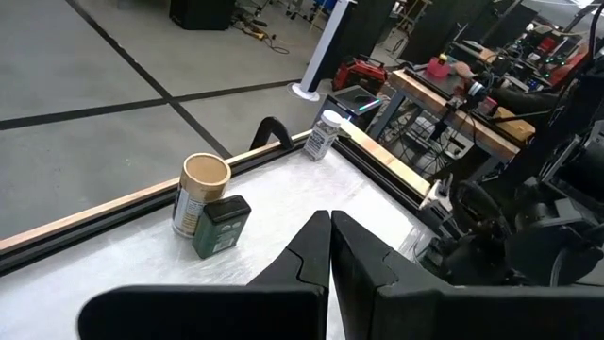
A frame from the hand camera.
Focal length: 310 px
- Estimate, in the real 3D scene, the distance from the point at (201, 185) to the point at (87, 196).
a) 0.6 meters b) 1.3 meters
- b
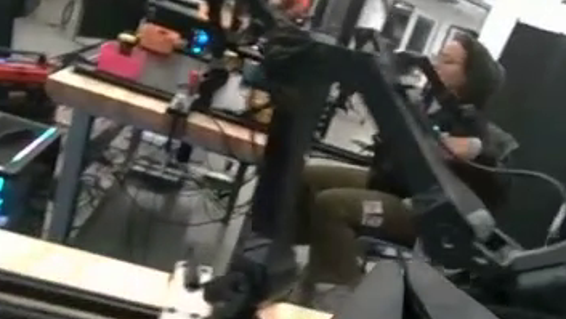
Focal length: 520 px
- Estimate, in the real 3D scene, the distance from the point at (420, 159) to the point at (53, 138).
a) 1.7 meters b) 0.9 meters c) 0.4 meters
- a
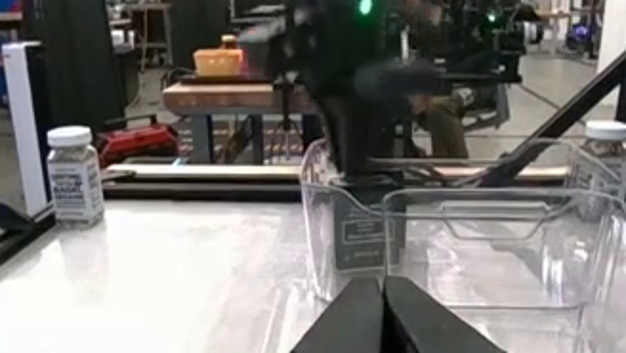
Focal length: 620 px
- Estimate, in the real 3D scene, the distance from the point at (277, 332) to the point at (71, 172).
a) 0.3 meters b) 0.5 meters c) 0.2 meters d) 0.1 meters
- a
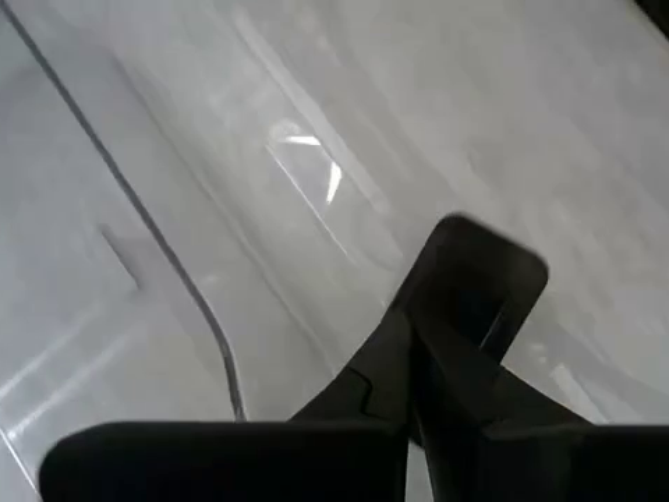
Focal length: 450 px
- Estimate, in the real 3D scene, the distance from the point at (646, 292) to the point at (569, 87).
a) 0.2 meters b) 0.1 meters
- b
